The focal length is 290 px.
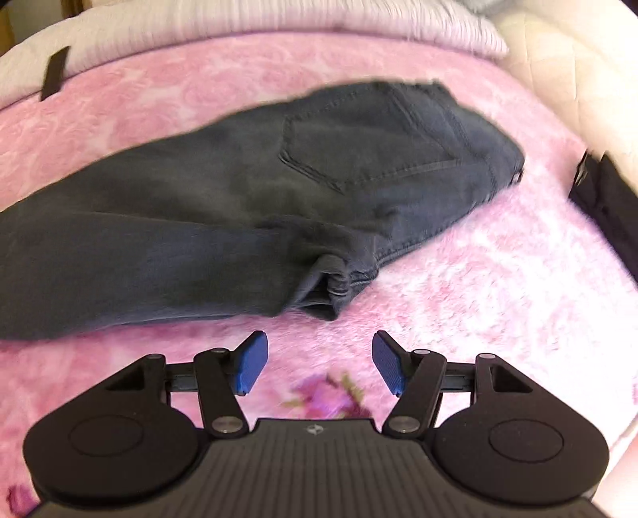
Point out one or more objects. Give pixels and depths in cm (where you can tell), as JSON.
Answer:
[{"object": "pink rose blanket", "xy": [478, 287], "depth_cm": 20.3}, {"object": "dark strip", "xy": [54, 71]}, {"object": "cream padded headboard", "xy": [577, 59]}, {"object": "pale striped duvet", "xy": [278, 20], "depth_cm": 51.1}, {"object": "black garment", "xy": [606, 199]}]

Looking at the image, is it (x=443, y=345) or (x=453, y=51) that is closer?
(x=443, y=345)

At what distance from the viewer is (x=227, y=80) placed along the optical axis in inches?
13.98

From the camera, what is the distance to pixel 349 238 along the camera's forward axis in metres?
0.189

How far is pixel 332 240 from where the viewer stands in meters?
0.188

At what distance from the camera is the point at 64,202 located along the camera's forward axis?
208 mm

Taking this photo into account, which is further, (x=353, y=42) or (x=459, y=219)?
(x=353, y=42)

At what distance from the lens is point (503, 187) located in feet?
0.836

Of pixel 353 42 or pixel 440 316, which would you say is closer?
pixel 440 316

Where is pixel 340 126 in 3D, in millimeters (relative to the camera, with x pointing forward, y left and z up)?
(260, -25, 137)

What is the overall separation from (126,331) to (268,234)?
11.4cm

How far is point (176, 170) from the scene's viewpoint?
228mm

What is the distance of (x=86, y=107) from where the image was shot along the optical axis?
13.15 inches

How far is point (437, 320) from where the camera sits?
0.607ft

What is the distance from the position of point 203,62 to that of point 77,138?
0.251 metres

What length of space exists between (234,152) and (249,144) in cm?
1.7

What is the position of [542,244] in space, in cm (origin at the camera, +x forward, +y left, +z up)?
(23.7, -23.6, 2.6)

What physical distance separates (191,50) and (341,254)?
1.874 ft
